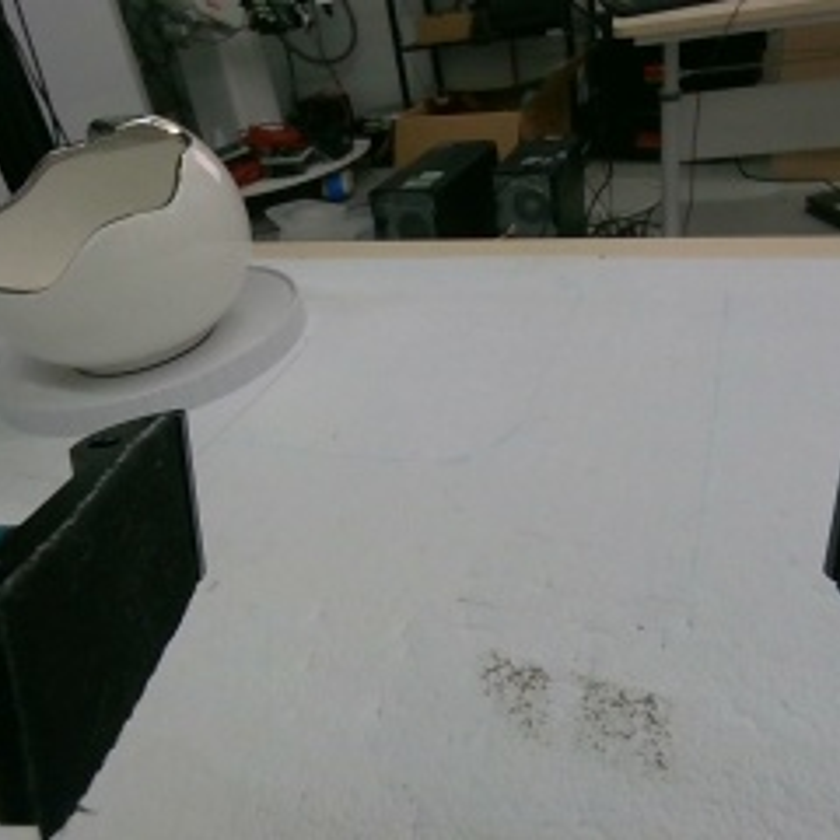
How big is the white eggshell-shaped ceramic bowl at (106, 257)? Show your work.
Physical span ≈ 12.6 cm
Edge pixels: (7, 343), (221, 168)
Span in the image = √((221 - 7)² + (343 - 168)²) = 276 px
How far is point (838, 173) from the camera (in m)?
2.211
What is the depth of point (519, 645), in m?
0.212
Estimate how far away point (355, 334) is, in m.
0.398
